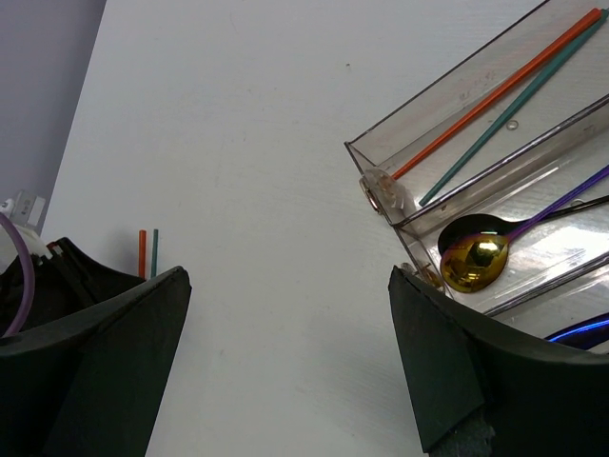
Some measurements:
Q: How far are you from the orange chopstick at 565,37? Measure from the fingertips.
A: About 29.3 centimeters
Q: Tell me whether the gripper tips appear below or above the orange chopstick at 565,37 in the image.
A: Below
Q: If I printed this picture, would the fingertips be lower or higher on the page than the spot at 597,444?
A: Higher
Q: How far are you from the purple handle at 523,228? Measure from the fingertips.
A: About 21.0 centimeters
